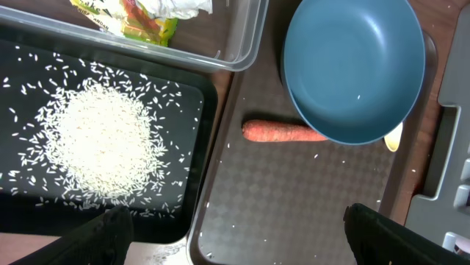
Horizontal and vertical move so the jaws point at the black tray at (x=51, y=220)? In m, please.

0.198 m left; 0.123 m down

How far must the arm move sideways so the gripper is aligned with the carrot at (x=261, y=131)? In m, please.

0.030 m right

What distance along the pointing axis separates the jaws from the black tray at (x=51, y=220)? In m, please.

about 0.115 m

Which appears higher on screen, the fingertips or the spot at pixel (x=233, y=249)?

the fingertips

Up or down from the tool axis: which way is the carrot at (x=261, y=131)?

down

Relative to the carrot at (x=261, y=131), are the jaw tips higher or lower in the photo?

lower

